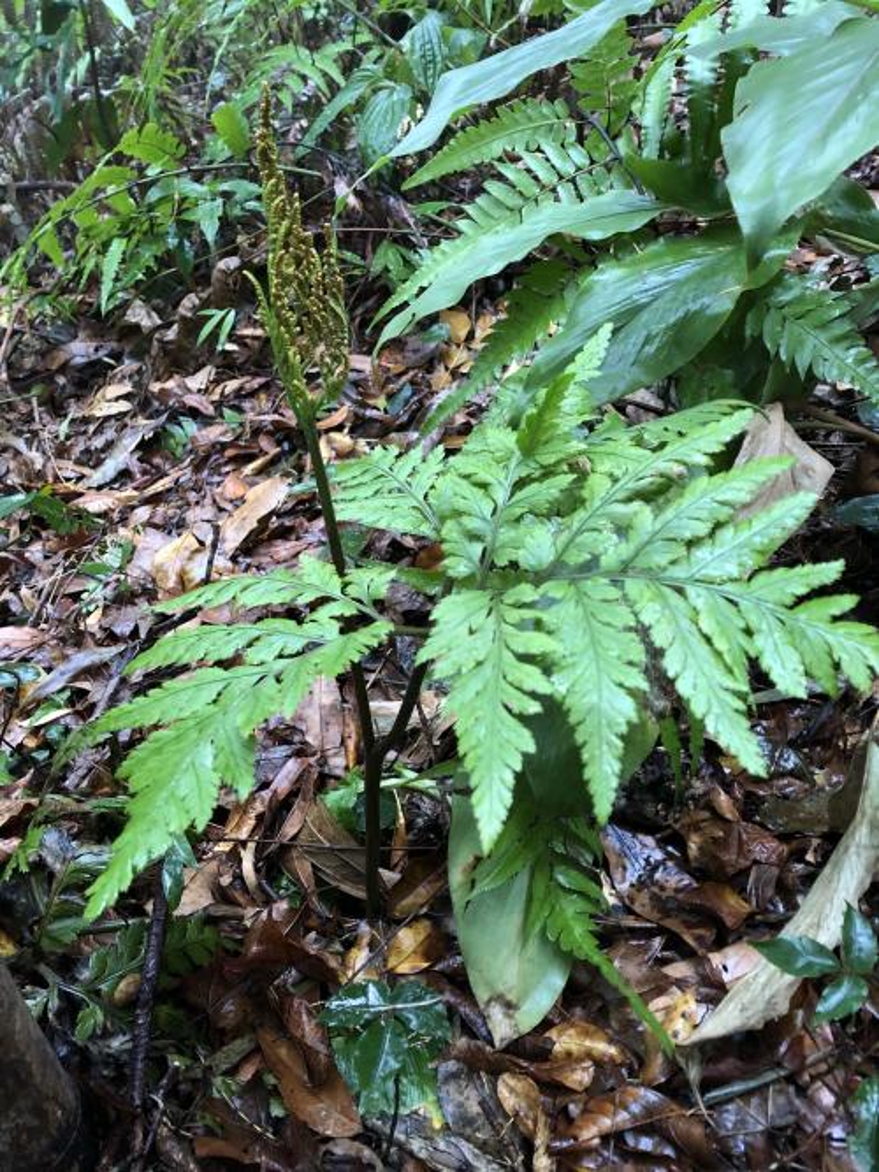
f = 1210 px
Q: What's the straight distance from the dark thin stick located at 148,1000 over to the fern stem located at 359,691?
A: 205 mm.
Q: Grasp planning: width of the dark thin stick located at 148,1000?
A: 8 mm.
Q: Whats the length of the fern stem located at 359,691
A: 262 mm.
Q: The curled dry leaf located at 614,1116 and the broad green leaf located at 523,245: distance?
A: 494 mm.
